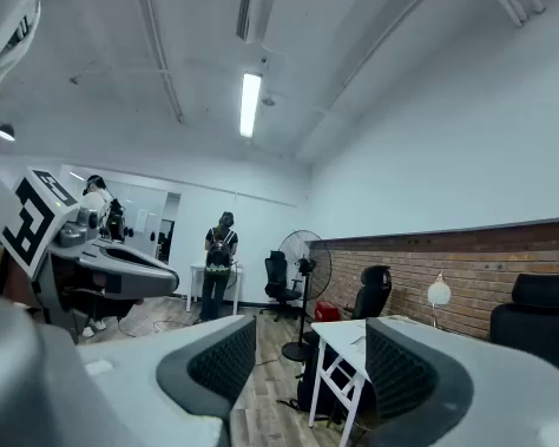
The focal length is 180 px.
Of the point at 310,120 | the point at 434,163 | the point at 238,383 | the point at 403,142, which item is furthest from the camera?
the point at 310,120

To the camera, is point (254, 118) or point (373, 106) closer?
point (373, 106)

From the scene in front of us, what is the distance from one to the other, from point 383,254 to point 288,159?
2.857m

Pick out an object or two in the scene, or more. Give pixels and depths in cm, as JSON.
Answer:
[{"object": "table", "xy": [343, 339], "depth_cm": 81.4}]

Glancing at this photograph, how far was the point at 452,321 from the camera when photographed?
0.753m

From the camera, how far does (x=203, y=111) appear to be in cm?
296.4

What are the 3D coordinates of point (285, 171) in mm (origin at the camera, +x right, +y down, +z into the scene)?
(119, -1080, 3700)

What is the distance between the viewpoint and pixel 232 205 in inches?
135.32

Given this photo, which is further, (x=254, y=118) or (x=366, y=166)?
(x=254, y=118)

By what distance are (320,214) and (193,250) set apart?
7.684ft

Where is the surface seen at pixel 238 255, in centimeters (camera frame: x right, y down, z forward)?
(-76.8, 58.9, 336.5)

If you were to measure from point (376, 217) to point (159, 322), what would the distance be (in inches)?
113.91

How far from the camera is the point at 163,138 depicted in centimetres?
323.3

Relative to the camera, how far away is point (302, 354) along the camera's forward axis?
5.757 ft

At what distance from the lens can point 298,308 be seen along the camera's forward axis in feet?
10.995

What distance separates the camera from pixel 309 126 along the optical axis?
108.06 inches

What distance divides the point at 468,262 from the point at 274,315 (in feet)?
9.750

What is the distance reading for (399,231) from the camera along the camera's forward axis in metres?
1.266
